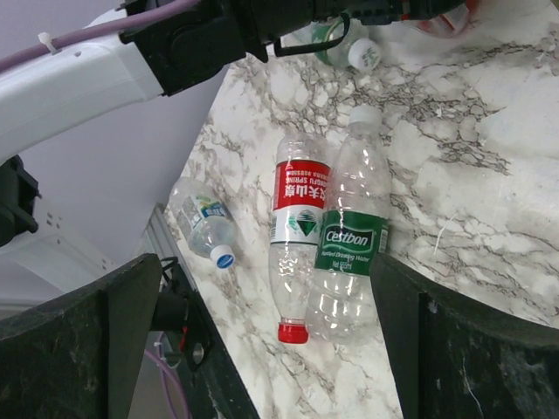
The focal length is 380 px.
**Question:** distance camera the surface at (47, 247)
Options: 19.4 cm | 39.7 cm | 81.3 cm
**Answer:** 39.7 cm

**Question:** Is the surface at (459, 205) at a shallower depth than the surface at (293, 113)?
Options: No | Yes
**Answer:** Yes

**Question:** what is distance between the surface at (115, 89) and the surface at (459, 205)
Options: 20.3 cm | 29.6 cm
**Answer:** 29.6 cm

